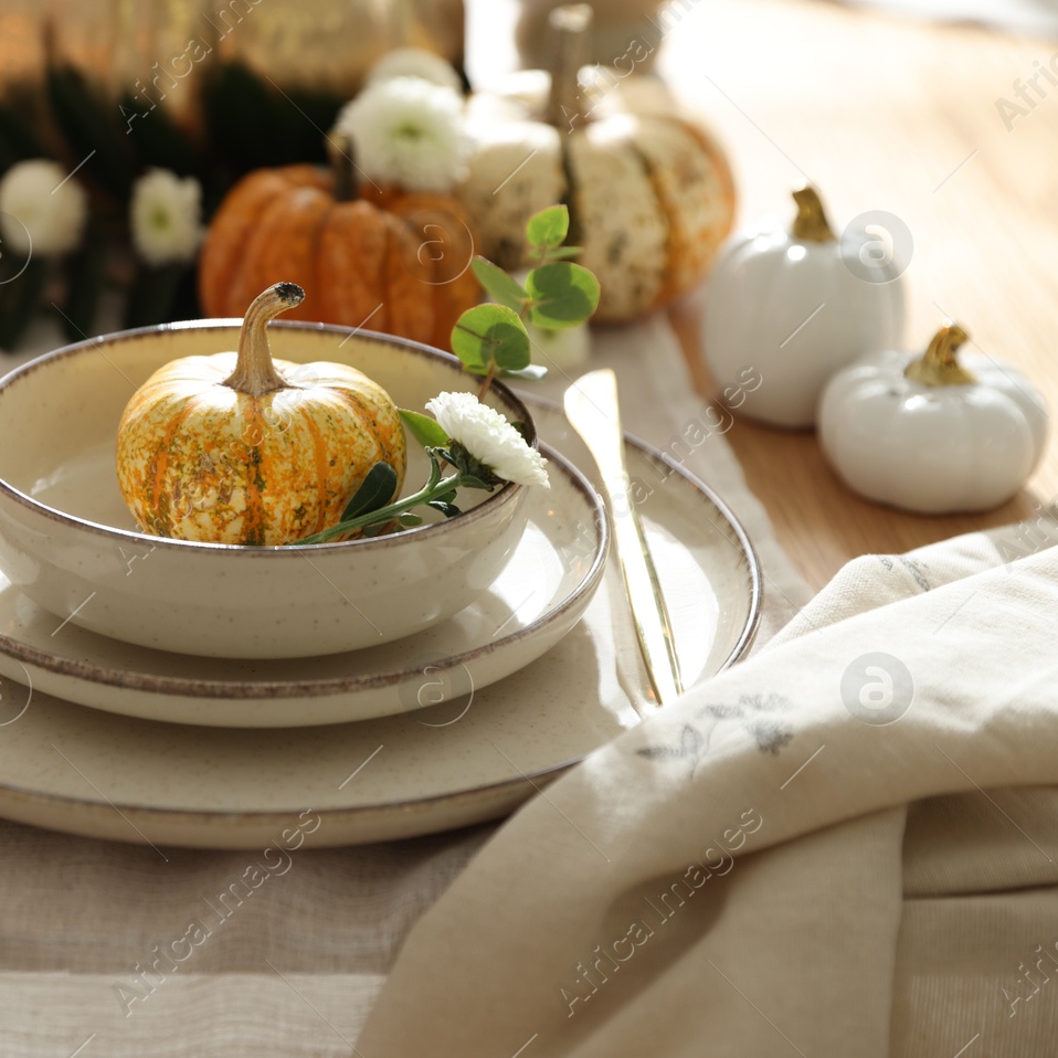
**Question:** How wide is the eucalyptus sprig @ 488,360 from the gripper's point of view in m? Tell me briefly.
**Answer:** 0.042m or so.

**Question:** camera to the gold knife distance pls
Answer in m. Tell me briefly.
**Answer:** Estimated at 0.699m.

